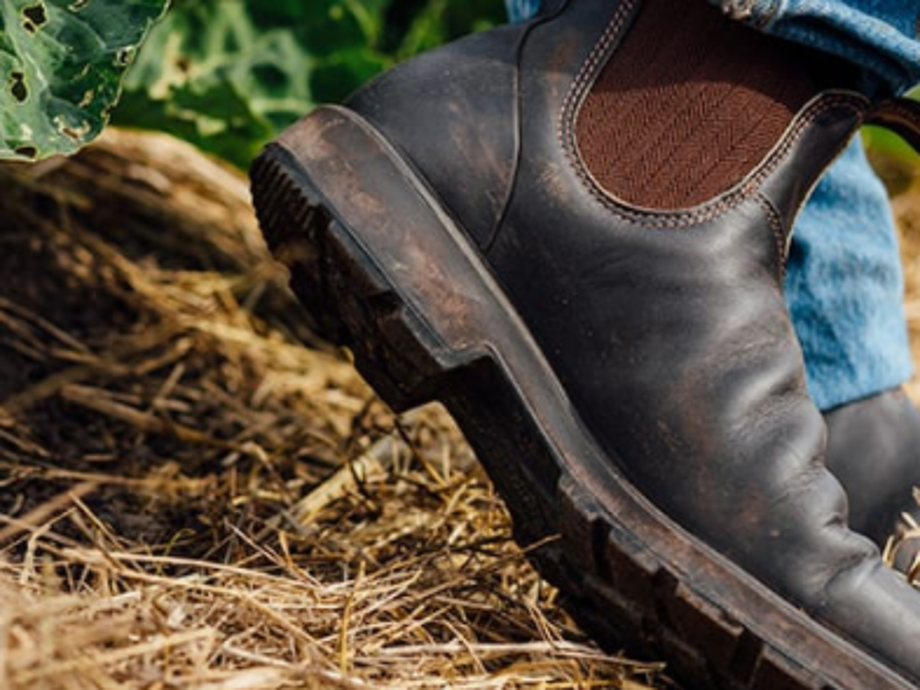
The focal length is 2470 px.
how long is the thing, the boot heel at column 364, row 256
9.6 centimeters
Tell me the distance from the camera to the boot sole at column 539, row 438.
76.2 centimeters
